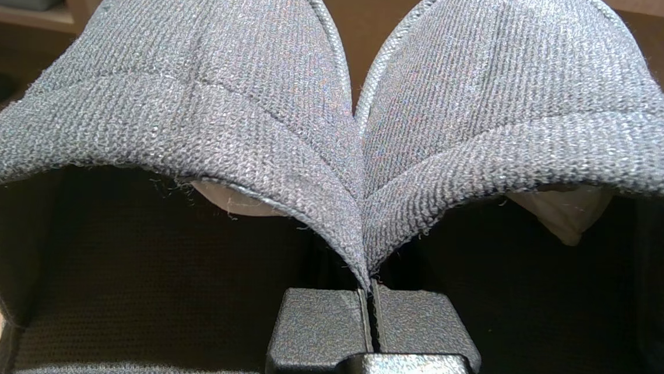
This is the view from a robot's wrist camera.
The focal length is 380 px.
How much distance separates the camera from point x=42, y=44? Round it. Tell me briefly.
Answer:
Maybe 120 centimetres.
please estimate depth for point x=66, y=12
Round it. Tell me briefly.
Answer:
69 centimetres or so.
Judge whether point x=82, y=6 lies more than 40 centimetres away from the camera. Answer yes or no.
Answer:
Yes
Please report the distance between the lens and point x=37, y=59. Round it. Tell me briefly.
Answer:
Looks like 117 centimetres.
